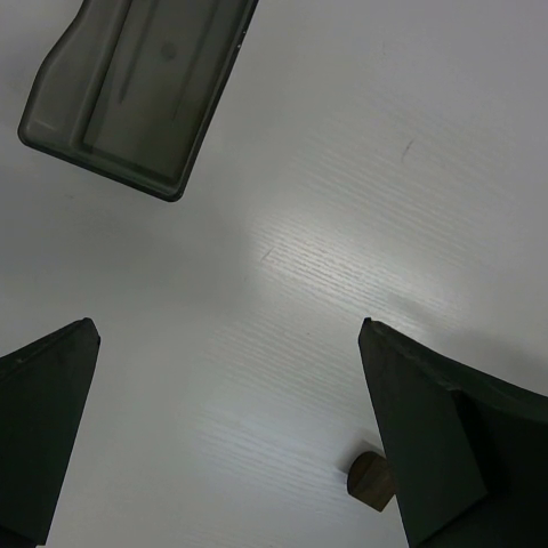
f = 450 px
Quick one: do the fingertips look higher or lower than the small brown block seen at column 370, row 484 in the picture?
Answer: Higher.
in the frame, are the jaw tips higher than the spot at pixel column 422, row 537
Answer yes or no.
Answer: Yes.
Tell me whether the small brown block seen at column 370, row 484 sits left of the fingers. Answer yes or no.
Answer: No.
